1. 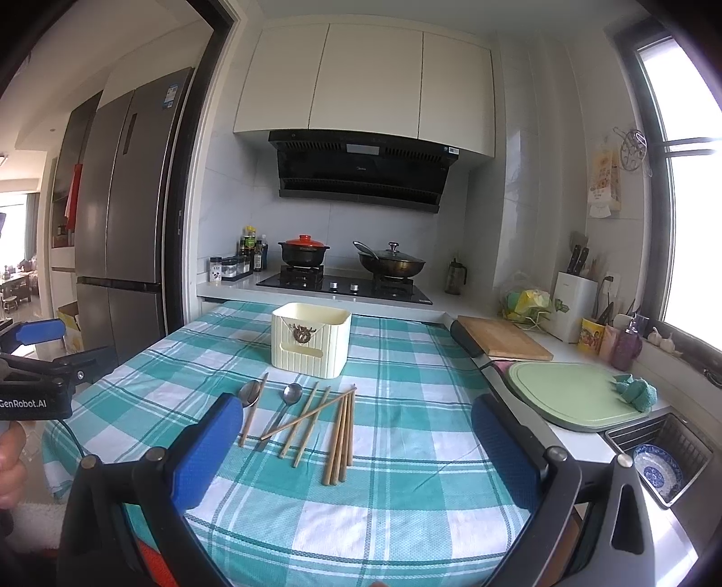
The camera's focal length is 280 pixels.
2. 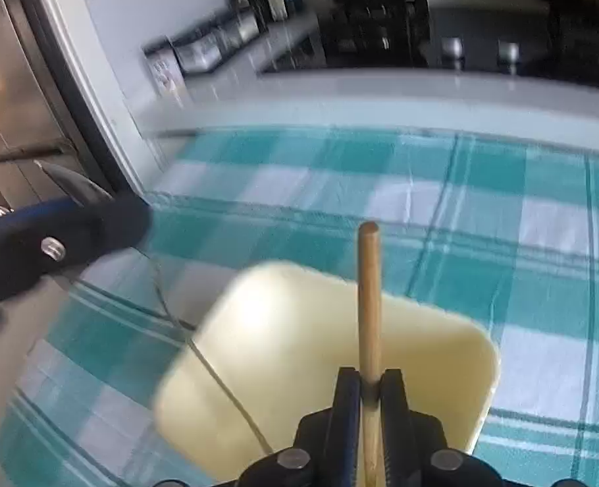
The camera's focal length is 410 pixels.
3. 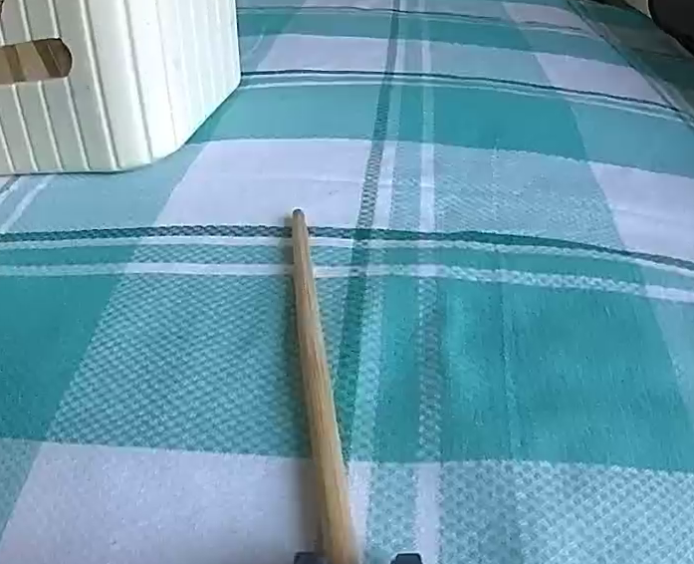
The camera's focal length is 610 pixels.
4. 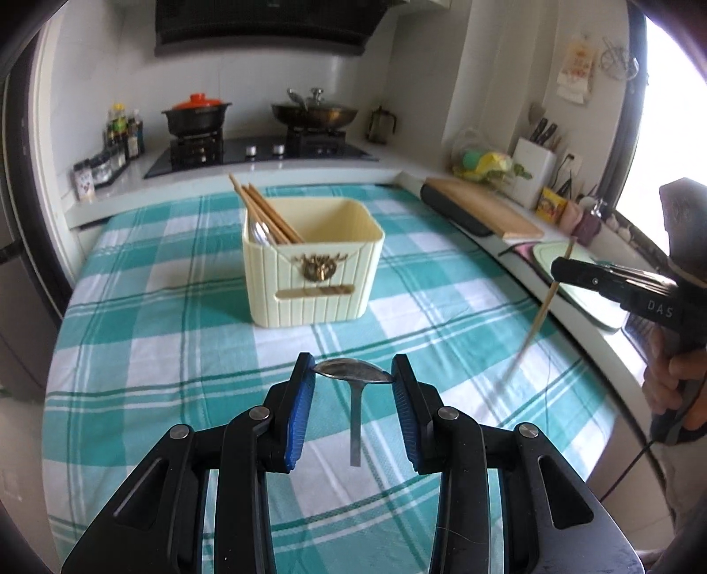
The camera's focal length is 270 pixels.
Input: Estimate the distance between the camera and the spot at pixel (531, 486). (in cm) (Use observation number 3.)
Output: 14
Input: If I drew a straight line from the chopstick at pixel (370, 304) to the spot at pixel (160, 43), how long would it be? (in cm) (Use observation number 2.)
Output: 76
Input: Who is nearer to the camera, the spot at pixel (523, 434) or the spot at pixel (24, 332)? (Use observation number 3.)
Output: spot at pixel (523, 434)
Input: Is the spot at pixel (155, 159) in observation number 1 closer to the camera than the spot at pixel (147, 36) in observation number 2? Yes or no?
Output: no
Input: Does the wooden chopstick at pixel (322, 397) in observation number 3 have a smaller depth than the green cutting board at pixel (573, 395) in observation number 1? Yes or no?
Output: yes
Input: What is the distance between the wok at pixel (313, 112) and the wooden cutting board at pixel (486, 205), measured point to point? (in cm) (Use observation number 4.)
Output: 60
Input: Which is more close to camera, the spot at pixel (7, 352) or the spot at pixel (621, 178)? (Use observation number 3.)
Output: spot at pixel (7, 352)
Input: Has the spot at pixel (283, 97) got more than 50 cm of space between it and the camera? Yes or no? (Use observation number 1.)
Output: yes
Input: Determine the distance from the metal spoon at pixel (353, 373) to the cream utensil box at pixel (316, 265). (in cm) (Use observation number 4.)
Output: 19
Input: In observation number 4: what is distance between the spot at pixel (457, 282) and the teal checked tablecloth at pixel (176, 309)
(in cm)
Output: 47
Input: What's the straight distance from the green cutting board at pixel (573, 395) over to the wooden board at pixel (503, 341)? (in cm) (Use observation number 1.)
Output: 29
